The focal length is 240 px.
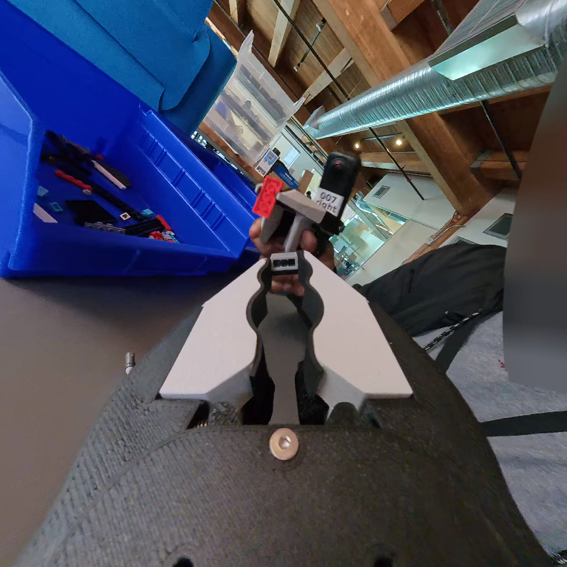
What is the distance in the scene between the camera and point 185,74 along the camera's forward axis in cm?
41.0

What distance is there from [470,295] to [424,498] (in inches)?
15.10

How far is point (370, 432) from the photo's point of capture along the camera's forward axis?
52mm

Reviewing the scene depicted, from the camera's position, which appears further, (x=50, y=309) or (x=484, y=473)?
(x=50, y=309)

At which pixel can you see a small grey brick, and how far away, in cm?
(283, 264), 14.1 cm

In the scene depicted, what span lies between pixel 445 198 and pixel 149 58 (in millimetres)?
5594

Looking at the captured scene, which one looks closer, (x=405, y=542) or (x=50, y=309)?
(x=405, y=542)

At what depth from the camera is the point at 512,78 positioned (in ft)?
5.204

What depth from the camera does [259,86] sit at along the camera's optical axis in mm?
1383

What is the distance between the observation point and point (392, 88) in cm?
258.0

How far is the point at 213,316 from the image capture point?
3.52 inches

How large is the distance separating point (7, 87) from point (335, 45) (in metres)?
5.785

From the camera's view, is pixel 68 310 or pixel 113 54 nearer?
pixel 68 310

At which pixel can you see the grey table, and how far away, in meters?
[76, 322], 0.158 meters

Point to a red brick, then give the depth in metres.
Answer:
(267, 196), 0.199 metres

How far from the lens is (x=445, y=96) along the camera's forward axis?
210.9 centimetres

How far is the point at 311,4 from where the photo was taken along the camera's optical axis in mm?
3812

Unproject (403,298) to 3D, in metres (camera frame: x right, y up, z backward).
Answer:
(0.213, -0.026, -0.421)

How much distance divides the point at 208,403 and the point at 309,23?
6143mm

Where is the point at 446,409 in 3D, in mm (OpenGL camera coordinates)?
(41, -32, -60)
